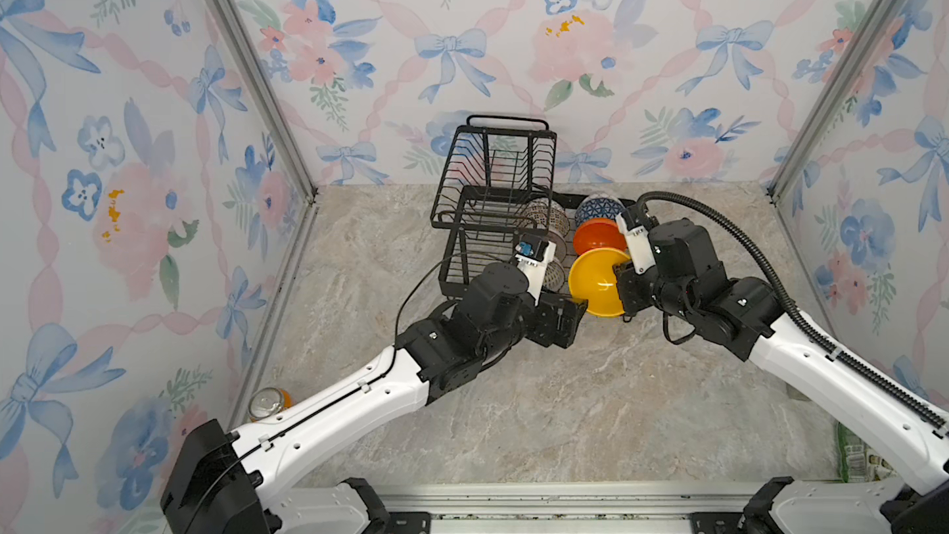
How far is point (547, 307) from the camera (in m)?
0.648
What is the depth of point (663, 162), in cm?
121.6
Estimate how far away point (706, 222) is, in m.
1.175
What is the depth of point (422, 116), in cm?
110.4
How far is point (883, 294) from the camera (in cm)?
91.7
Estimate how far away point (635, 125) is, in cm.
113.0
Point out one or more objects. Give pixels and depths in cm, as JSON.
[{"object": "brown checker pattern bowl", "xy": [553, 216], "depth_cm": 111.3}]
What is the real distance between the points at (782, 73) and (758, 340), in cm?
75.7
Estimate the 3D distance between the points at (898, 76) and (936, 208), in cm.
26.2
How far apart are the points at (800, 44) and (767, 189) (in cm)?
39.2
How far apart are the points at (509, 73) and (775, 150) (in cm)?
67.1
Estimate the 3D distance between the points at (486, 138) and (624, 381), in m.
0.558
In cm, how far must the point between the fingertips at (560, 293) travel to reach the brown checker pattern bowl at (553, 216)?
38.3
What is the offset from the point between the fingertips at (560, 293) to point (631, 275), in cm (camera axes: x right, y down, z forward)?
9.3, -3.3, -7.2
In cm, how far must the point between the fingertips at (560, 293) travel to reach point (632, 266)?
12.7
